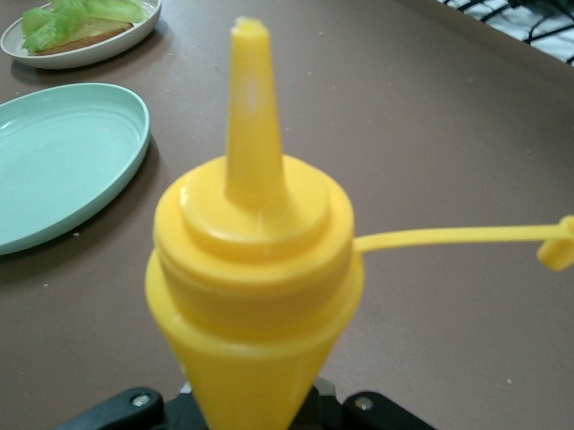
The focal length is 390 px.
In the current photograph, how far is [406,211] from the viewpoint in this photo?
25.7 cm

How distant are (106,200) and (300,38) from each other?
28.9 cm

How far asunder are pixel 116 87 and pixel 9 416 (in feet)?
0.89

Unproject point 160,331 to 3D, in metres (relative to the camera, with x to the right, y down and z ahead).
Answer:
(-0.073, 0.067, 0.222)

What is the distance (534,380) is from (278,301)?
0.17 metres

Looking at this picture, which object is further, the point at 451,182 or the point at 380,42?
the point at 380,42

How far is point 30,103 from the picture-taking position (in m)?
0.37

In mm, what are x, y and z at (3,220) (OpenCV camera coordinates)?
(-215, 4, 294)

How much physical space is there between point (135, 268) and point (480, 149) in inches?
10.25

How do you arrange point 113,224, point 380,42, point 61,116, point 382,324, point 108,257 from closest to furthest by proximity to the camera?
point 382,324, point 108,257, point 113,224, point 61,116, point 380,42

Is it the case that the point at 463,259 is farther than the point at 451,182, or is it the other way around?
the point at 451,182

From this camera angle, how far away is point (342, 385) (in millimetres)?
190

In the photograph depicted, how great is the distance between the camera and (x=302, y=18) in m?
0.47

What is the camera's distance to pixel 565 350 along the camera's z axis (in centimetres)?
18.6

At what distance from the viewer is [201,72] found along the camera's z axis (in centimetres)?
41.6

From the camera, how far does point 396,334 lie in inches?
8.00

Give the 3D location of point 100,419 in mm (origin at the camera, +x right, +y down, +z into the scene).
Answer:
(-50, 55, 102)

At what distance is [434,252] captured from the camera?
23.3 cm

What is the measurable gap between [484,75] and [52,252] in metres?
0.39

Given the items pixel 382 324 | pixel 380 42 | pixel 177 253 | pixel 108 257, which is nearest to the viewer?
pixel 177 253

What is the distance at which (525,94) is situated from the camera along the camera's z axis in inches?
12.69

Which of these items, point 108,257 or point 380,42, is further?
point 380,42

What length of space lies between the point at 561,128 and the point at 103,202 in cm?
34.3
